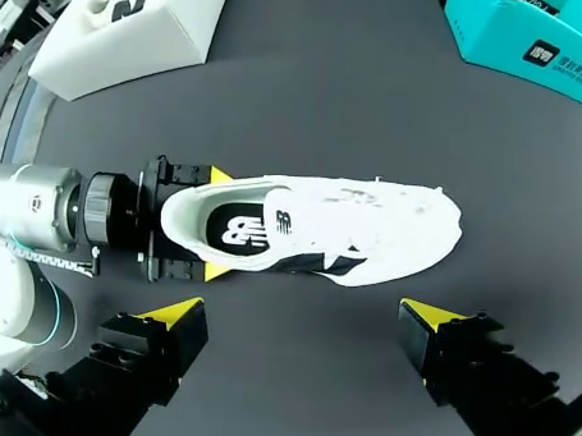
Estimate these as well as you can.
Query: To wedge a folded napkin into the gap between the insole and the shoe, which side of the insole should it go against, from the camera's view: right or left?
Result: right
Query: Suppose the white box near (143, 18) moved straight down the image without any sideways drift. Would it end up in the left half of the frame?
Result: yes
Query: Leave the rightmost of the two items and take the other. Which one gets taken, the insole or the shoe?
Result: the insole
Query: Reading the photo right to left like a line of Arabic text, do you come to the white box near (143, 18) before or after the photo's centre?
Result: after
